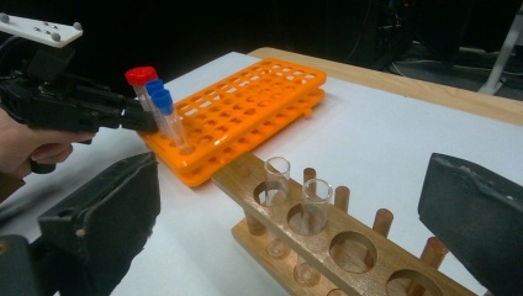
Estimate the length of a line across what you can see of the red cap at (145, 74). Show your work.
Actual size ≈ 2.9 cm
Endpoints: (128, 80), (155, 71)
Size in the image = √((155 − 128)² + (80 − 71)²) = 28 px
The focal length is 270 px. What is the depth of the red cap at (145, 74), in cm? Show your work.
Depth = focal length × actual size ÷ size in the image = 270 × 2.9 ÷ 28 = 28.0 cm
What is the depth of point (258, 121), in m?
0.314
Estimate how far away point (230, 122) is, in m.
0.317
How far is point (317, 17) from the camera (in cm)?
147.6
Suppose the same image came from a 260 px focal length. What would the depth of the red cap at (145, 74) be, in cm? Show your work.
Depth = focal length × actual size ÷ size in the image = 260 × 2.9 ÷ 28 = 26.9 cm
